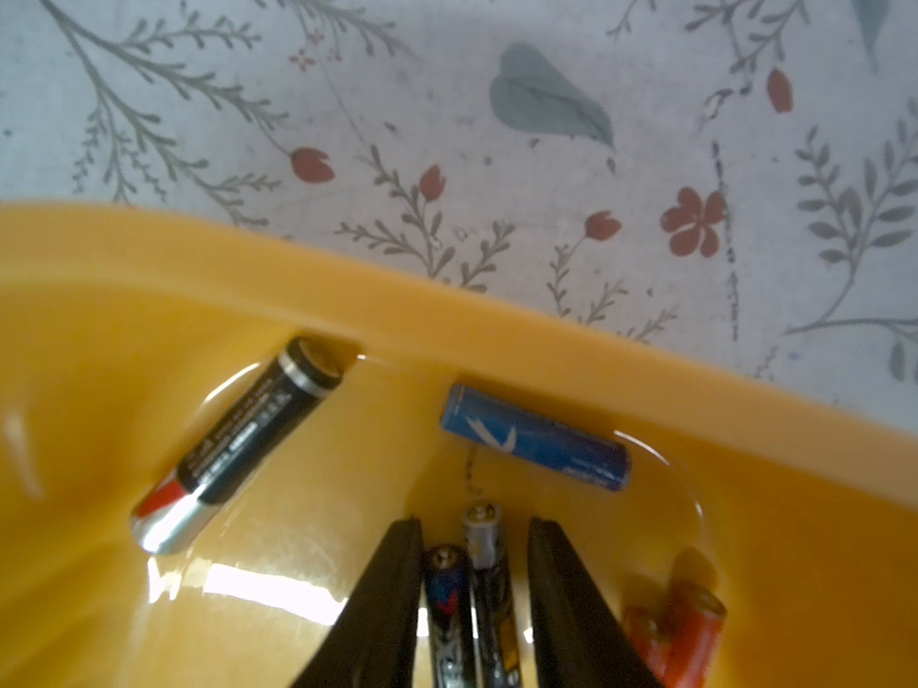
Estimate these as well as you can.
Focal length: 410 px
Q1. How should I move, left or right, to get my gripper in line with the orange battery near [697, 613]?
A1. right

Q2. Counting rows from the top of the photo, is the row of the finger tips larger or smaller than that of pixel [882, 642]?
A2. smaller

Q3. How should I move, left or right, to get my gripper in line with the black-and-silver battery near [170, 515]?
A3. left

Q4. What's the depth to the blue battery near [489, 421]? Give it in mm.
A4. approx. 90 mm

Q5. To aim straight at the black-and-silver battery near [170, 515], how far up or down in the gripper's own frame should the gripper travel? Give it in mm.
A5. up by 17 mm

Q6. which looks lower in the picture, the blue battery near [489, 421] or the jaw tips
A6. the jaw tips

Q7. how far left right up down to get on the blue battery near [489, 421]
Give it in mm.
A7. right by 3 mm; up by 28 mm

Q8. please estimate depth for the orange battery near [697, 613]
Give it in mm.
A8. approx. 98 mm

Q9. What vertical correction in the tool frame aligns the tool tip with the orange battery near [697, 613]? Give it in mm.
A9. down by 16 mm

